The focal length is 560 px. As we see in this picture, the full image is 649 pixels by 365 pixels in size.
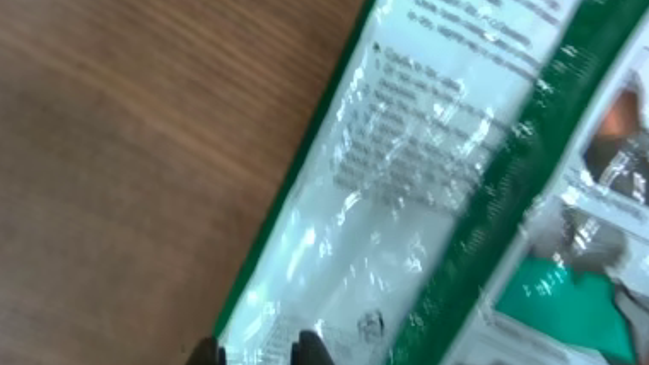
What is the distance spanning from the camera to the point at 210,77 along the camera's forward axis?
0.502 feet

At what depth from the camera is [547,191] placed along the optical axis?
0.17 m

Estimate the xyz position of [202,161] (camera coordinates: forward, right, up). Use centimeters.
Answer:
(15.7, -3.5, 0.6)

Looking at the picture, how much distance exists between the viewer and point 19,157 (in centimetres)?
14.8

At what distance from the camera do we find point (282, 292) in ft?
0.50

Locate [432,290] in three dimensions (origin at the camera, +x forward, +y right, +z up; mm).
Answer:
(167, 31, -32)

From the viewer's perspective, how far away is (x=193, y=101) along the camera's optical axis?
0.504 ft

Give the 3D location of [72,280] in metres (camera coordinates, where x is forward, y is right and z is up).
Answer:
(0.158, -0.075, -0.029)

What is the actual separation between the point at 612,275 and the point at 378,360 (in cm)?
7.3

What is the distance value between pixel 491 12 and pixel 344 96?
0.04m

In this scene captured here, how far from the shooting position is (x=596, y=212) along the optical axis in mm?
168

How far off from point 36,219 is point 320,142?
0.09m

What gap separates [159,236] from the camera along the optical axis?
0.16 meters

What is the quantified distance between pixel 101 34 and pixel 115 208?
0.05 m

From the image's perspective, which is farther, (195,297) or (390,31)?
(195,297)

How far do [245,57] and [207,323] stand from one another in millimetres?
81

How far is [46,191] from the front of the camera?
151mm

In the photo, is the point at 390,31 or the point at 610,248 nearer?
the point at 390,31

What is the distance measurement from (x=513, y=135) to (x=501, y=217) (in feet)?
0.08

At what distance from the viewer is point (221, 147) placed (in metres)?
0.16

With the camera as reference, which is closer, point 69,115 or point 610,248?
point 69,115
